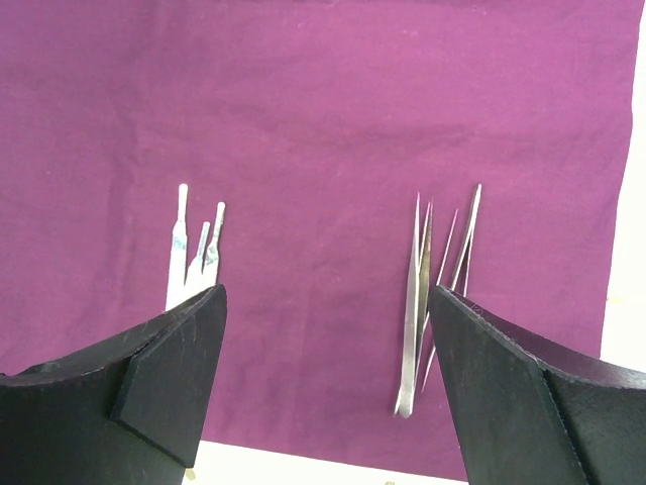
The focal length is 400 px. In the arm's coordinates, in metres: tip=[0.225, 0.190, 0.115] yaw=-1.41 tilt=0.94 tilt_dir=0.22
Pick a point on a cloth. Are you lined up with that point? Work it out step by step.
Cloth: pixel (310, 115)
Going straight down, the gripper lands at: (342, 287)
Error right in the image ≈ -0.019 m
Error up in the image ≈ 0.107 m
Image right, in the arm's axes = (cos(yaw), sin(yaw)) = (cos(-1.41), sin(-1.41)) = (0.160, -0.987)
Image up, in the arm's axes = (-sin(yaw), cos(yaw)) = (0.987, 0.160)
Move = error right × image right + error up × image up = -0.019 × (0.160, -0.987) + 0.107 × (0.987, 0.160) = (0.103, 0.036) m
New position = tip + move = (0.225, 0.190) + (0.103, 0.036) = (0.328, 0.226) m
Distance to move = √(0.103² + 0.036²) = 0.109 m
Lined up (within 0.02 m)? 0.109 ≥ 0.02, so no
